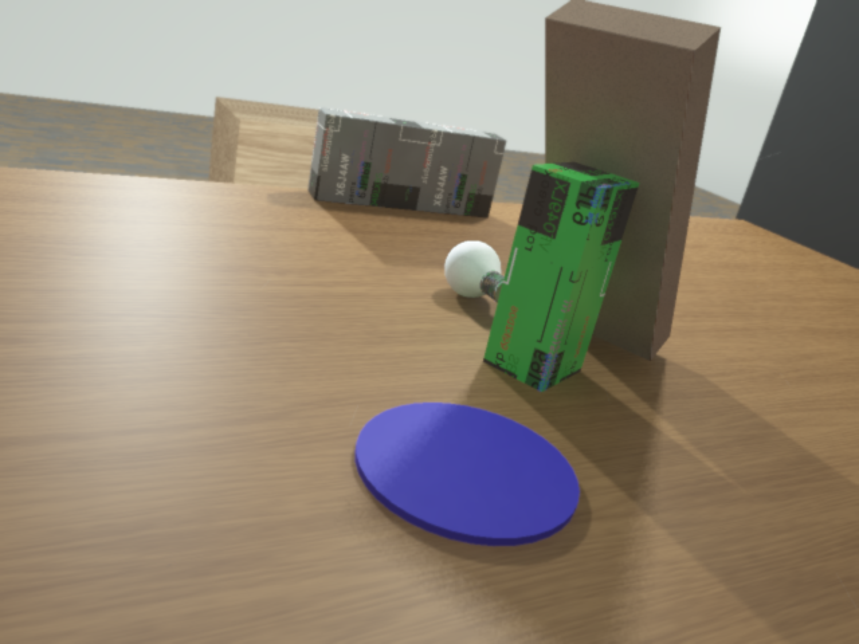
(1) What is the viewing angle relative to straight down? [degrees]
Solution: about 67°
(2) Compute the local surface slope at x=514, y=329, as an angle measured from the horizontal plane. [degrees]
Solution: about 90°
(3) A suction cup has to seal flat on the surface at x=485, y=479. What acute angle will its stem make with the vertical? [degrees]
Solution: about 0°
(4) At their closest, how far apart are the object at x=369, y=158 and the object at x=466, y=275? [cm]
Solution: about 17.9cm
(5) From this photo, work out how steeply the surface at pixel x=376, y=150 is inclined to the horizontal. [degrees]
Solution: about 90°
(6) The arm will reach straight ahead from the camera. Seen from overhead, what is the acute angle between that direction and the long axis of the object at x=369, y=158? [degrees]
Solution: about 66°
